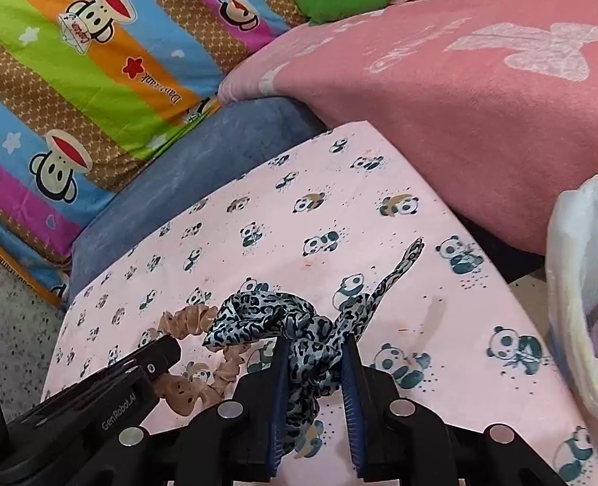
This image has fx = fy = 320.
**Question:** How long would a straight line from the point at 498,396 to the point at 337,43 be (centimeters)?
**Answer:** 72.9 cm

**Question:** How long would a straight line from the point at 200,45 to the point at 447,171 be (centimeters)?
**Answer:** 84.5 cm

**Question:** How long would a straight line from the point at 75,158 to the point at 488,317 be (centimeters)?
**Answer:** 101.5 cm

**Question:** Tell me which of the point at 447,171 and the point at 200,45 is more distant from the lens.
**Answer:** The point at 200,45

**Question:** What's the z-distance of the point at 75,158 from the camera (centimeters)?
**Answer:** 76.5 cm

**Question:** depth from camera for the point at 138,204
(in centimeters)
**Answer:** 69.8 cm

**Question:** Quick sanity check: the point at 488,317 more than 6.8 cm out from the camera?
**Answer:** Yes

